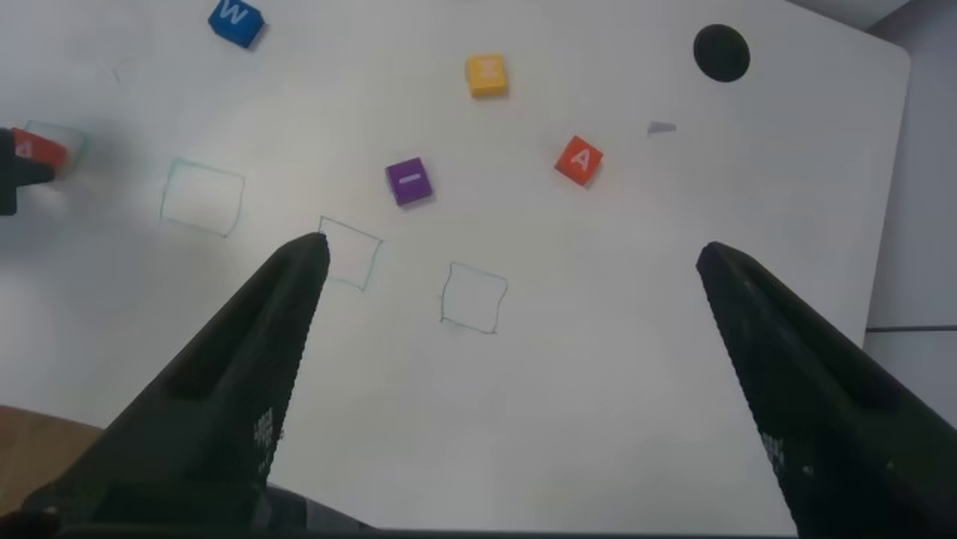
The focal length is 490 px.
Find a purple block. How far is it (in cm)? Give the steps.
Pixel: (407, 174)
Opposite edges: (402, 161), (415, 199)
Size in the image = √((415 − 402)² + (199 − 161)²) = 40 px
Real size ≈ 3.3 cm
Distance = focal length × real size ÷ size in the image = 490 × 3.3 ÷ 40 = 40.4 cm
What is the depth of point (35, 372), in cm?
35.0
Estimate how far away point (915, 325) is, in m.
0.429
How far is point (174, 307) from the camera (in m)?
0.368
